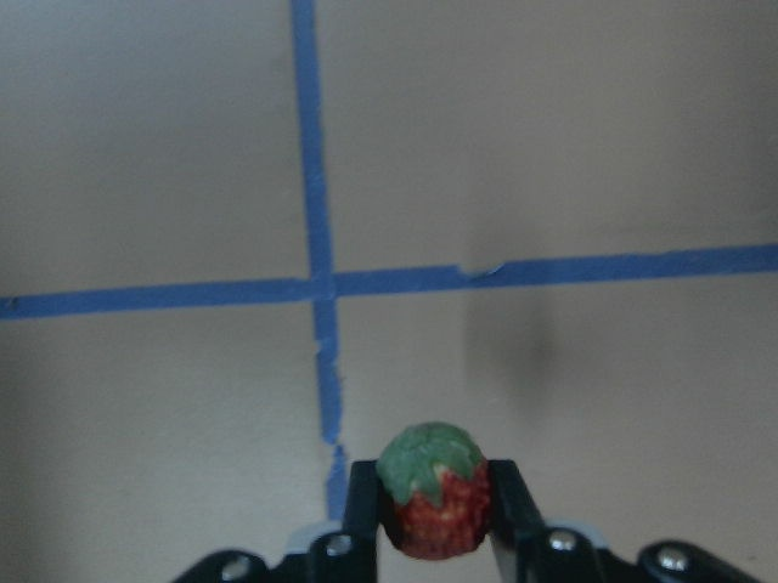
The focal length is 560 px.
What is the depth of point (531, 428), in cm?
20.9
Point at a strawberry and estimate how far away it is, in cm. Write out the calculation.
Pixel: (433, 470)
Edges: (426, 423), (444, 558)
Size in the image = sqrt((444 - 426)^2 + (558 - 423)^2) = 136 px
Physical size: about 3.2 cm
Distance from the camera = focal length * physical size / size in the image = 560 * 3.2 / 136 = 13.2 cm
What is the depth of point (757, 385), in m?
0.198
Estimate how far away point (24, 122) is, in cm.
23.5
